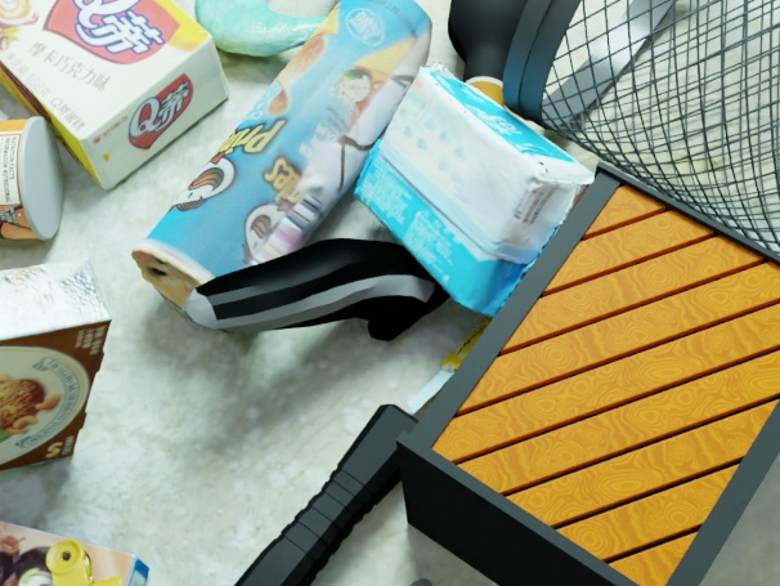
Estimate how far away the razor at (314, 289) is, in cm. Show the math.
Edge pixels: (197, 286), (445, 301)
Physical size across the line of sight ≈ 13.7 cm
Apparent size = sqrt((445 - 197)^2 + (301 - 286)^2) = 248 px
Focal length ≈ 1180 px
Distance = focal length * physical size / apparent size = 1180 * 13.7 / 248 = 65.2 cm
